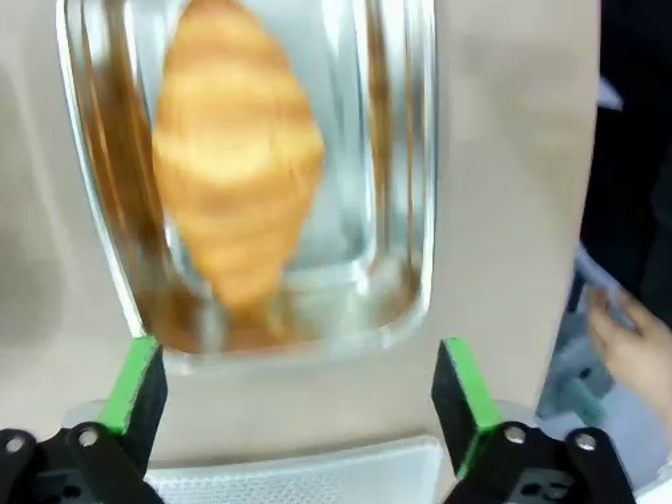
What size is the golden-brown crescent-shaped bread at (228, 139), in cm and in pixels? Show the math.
Actual span ≈ 10.2 cm
Endpoints: (174, 37), (289, 253)
Span in pixels = √((289 - 174)² + (253 - 37)²) = 245 px
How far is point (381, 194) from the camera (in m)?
0.223
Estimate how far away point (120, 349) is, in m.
0.259
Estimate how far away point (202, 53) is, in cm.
16.7
